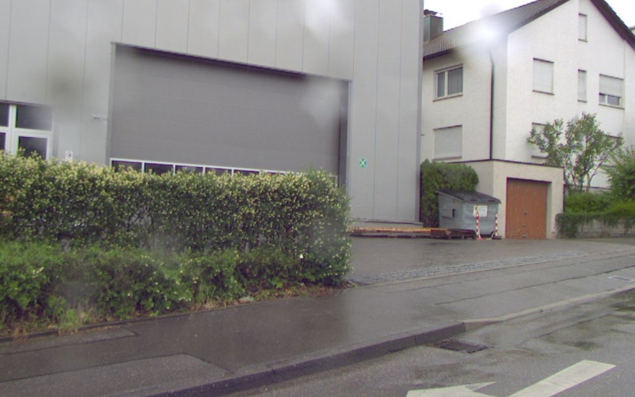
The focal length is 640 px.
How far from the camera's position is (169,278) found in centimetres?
709

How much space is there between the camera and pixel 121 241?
7634 millimetres

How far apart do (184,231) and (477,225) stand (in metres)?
15.9

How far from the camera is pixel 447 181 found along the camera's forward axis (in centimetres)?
2359

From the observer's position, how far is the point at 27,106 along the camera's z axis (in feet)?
51.4

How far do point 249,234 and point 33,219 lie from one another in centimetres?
279

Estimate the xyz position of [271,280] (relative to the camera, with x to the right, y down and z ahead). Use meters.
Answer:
(-0.63, 1.05, 8.56)

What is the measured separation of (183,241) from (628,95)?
2996 centimetres

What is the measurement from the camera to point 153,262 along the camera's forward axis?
22.3ft

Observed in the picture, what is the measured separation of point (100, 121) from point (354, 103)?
28.3 ft

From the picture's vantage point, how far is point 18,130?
1559 cm

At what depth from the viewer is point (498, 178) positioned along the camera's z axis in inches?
937

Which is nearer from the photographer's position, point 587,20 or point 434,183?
point 434,183

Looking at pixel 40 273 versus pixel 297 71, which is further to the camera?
pixel 297 71

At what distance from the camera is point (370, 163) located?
21.8m

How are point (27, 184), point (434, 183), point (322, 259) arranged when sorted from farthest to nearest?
1. point (434, 183)
2. point (322, 259)
3. point (27, 184)

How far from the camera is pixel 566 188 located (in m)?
25.8

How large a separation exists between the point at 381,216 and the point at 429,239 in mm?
2906

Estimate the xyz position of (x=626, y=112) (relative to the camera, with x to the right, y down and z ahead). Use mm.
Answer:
(14500, -3975, 32679)

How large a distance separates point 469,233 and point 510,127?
825cm

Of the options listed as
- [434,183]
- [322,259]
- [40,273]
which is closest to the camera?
[40,273]

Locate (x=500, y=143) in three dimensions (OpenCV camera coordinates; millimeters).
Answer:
(7597, -2272, 28240)

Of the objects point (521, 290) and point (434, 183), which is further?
point (434, 183)
